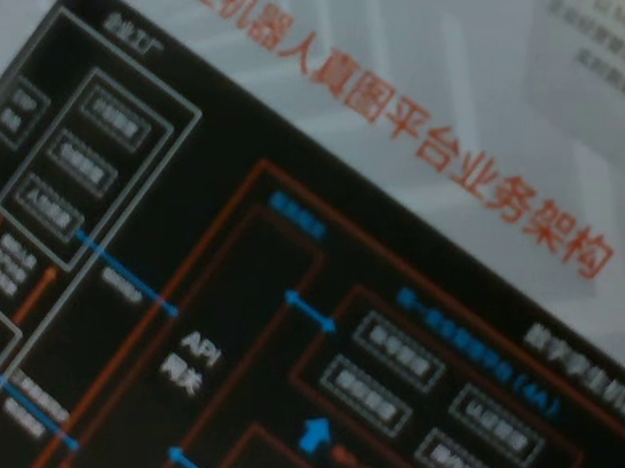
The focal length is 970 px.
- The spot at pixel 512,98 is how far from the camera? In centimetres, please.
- Somewhere near 14.5 centimetres.
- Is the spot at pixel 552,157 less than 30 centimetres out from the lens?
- yep
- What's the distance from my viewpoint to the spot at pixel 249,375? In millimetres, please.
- Roughly 145 millimetres.
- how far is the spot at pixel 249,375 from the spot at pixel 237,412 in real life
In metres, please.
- About 0.006 metres apart.
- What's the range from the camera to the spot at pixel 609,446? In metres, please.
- 0.133 metres, roughly.
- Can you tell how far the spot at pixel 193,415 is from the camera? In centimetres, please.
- It's 14.6 centimetres away.
